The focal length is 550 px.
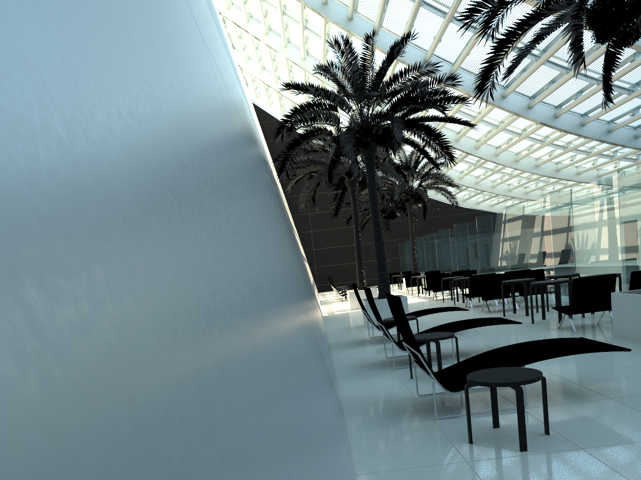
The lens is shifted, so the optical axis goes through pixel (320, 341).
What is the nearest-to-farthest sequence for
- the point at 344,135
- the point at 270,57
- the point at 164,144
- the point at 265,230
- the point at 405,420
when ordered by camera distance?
1. the point at 164,144
2. the point at 265,230
3. the point at 405,420
4. the point at 344,135
5. the point at 270,57

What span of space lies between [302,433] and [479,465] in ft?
8.04

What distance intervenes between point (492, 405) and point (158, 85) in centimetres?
388

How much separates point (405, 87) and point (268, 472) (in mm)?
12159

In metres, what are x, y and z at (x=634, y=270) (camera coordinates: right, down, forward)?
(5.69, -1.29, 9.89)

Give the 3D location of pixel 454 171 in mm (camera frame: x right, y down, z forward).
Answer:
(7639, -9677, 31048)

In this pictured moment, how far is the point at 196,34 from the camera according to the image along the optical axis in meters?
3.29

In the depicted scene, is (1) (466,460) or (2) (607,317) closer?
(1) (466,460)

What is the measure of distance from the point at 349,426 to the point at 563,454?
191 centimetres

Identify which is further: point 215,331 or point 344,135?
point 344,135

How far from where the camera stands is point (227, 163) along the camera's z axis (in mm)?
2367

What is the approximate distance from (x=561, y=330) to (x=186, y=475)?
9.64 metres

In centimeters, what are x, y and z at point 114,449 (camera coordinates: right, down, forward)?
(-17, 9, 44)

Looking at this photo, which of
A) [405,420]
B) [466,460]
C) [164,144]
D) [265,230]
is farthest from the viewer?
[405,420]

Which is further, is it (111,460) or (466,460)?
(466,460)

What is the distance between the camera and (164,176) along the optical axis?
3.27 feet

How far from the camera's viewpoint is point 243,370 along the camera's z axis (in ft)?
3.62

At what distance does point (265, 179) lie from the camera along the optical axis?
6818mm

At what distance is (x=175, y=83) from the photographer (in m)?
1.58

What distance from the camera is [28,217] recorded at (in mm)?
434

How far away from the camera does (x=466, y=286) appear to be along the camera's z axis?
63.1ft

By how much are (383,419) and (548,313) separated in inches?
313

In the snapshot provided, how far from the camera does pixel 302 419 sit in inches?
72.8
